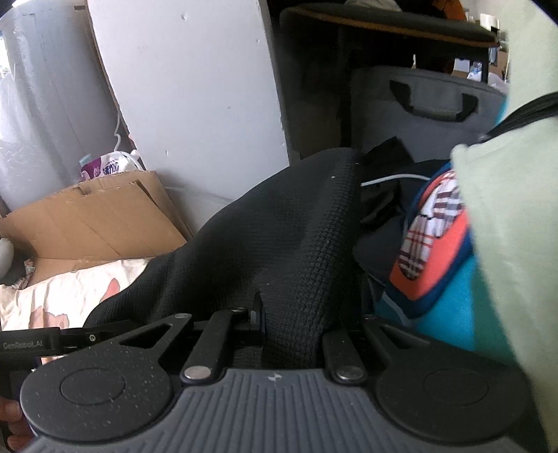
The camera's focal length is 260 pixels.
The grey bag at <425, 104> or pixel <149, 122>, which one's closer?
pixel <149, 122>
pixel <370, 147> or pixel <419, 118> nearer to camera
pixel <419, 118>
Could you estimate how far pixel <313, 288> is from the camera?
8.7 cm
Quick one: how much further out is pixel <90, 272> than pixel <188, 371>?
43.9 cm
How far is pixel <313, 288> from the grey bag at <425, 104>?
49.5 cm
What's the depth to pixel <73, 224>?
45.4 cm
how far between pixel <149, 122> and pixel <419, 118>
47.6 cm
